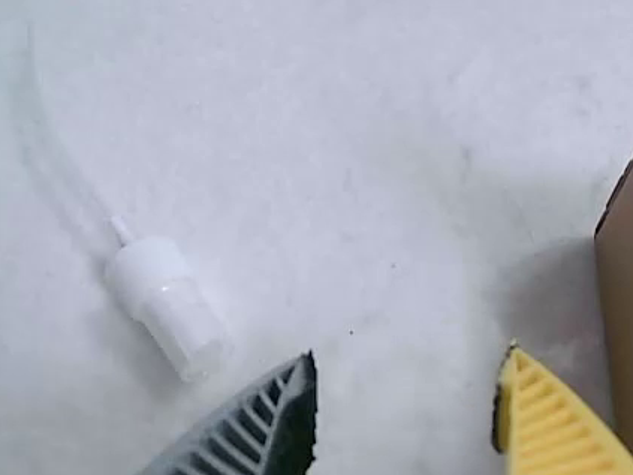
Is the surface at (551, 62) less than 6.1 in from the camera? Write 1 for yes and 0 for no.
0
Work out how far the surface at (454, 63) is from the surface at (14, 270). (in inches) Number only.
6.3
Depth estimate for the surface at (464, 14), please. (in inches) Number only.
9.8
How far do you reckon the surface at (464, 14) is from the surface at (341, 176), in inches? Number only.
3.2
